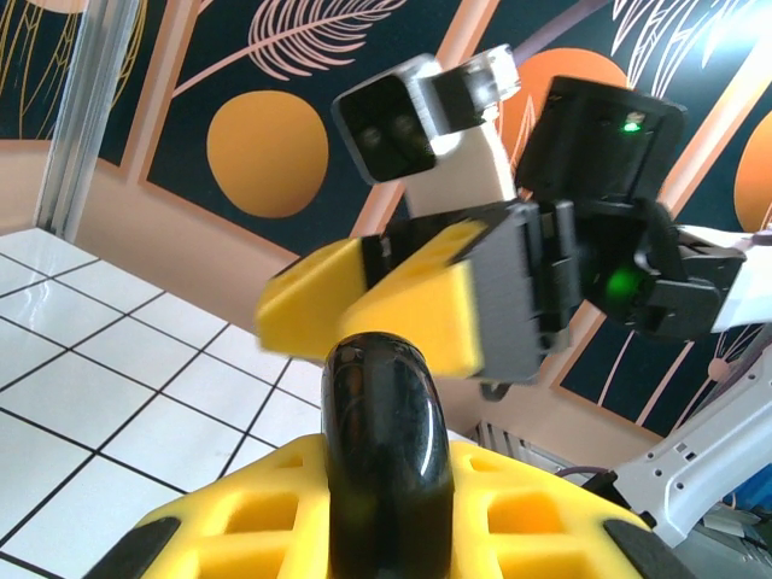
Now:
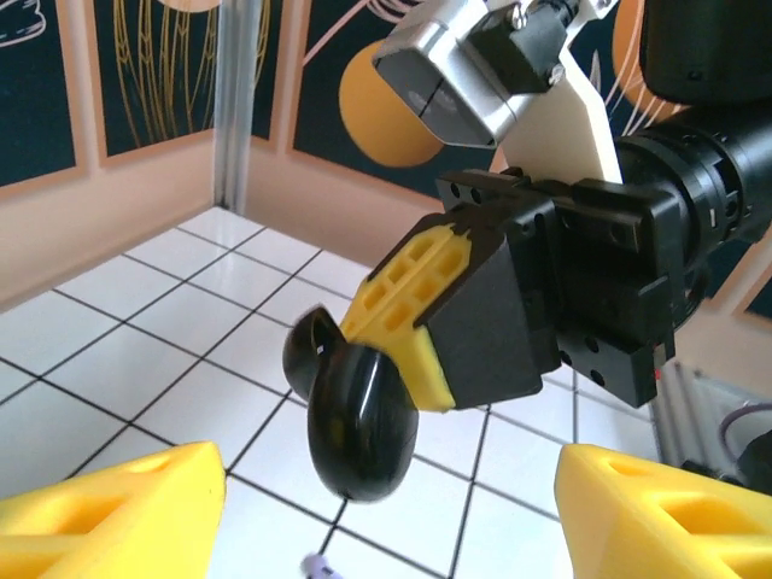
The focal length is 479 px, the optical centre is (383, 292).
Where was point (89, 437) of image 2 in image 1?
out of view
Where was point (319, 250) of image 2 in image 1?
[161, 291]
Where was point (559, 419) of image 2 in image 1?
hidden
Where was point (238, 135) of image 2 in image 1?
[81, 154]
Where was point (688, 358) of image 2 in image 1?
[514, 428]
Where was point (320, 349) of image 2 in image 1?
moved
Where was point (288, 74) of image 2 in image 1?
[154, 102]
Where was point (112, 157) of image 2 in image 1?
out of view
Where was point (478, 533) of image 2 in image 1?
out of view
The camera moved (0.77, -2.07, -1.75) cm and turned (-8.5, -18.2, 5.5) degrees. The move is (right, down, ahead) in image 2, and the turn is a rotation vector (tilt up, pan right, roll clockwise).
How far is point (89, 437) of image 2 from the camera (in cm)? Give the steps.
Same point in image 1: out of view, so can't triangulate
Depth ≈ 39.7 cm
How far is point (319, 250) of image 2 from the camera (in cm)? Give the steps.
Same point in image 1: (161, 291)
Lens distortion: small
With the camera's turn undone = (161, 291) rotated by (8.5, 18.2, -5.5) degrees = (324, 235)
Parallax in y = 235 - 250 = -15 px
Pixels from centre = 235 - 292 = -57 px
Depth = (focal length × move down - pixels from centre × move ahead) / parallax = (479 × (-2.07) - (-57) × (-1.75)) / (-15) = (-991.53 - 99.75) / (-15) = -1091.28 / (-15) = 72.8 cm
